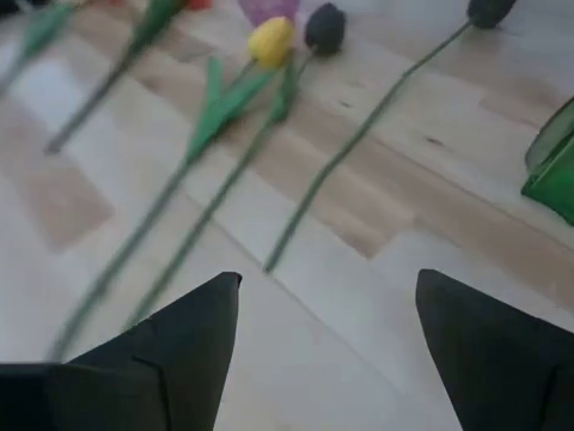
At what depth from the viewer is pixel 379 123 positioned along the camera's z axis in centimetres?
28.5

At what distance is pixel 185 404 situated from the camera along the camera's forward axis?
0.222 ft

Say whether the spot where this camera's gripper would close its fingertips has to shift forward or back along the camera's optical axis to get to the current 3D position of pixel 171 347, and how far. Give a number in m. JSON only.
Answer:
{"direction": "back", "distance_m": 0.045}

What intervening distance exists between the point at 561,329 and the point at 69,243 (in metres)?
0.267

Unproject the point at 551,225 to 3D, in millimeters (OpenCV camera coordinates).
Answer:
(150, 6, 216)

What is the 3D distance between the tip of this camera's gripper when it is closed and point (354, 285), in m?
0.107

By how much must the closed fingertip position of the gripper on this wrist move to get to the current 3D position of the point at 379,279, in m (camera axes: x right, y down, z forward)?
(0.039, 0.016, 0.102)

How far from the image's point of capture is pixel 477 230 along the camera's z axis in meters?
0.221

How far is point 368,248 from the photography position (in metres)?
0.224

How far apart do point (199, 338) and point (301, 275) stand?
14.8 centimetres

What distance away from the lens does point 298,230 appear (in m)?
0.238

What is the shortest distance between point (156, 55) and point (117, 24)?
0.322 feet

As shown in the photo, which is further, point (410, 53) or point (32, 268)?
point (410, 53)

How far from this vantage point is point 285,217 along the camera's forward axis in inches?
9.65

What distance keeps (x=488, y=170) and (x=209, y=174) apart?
0.186 meters

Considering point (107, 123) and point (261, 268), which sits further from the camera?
point (107, 123)

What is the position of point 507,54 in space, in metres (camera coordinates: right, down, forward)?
(0.182, -0.132, 0.315)

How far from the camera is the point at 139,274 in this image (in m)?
0.233

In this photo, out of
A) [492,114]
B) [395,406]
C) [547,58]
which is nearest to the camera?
[395,406]

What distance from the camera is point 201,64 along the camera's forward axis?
0.365 meters

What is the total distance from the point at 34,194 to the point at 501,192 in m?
0.323

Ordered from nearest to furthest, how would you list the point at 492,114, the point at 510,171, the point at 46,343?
the point at 46,343 < the point at 510,171 < the point at 492,114

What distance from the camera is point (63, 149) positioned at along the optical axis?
0.315 meters

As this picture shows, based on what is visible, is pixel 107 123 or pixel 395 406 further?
pixel 107 123

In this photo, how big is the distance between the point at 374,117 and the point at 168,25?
0.269 m

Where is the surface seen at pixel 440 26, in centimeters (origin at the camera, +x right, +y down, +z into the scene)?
(14.1, -17.2, 35.2)

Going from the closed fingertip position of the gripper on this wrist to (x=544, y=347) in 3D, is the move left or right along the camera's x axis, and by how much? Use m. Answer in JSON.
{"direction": "right", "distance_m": 0.030}
